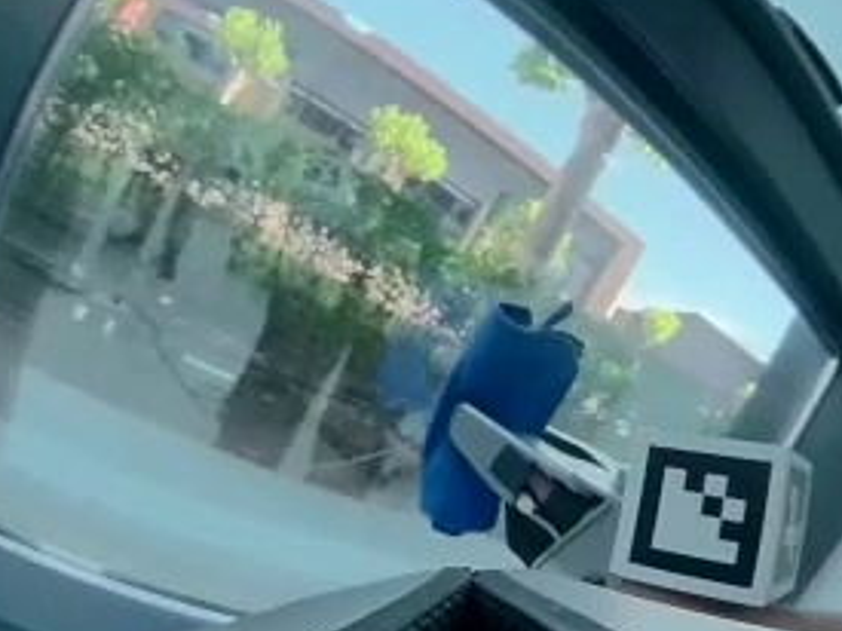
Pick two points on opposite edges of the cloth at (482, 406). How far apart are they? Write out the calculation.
Physical size ≈ 6.7 cm
Edge pixels: (445, 386), (539, 438)
Size in the image = √((539 − 445)² + (438 − 386)²) = 107 px
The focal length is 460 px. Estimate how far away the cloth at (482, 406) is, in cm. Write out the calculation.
Distance from the camera = focal length × physical size / size in the image = 460 × 6.7 / 107 = 28.8 cm
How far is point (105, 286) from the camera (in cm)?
29.6
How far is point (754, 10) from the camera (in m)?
0.26
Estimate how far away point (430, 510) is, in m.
0.28
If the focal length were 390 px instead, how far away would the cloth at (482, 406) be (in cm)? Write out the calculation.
Distance from the camera = focal length × physical size / size in the image = 390 × 6.7 / 107 = 24.4 cm
